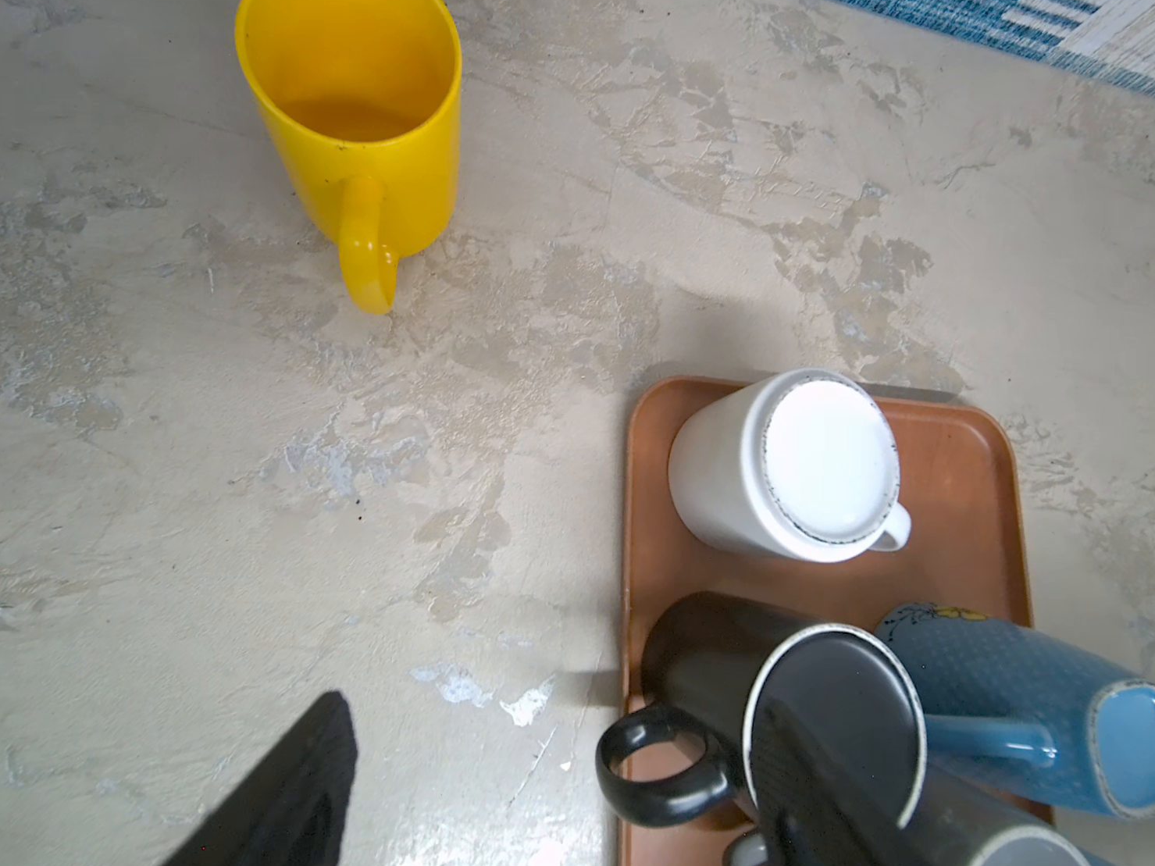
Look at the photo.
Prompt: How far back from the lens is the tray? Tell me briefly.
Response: 33.7 cm from the camera.

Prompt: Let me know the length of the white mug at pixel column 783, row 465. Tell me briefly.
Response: Around 10.8 cm, longest side.

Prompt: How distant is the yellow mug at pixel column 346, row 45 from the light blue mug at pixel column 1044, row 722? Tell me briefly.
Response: Roughly 41.5 cm.

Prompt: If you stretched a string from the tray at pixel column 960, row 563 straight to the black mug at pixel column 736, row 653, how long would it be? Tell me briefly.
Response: They're about 22.2 cm apart.

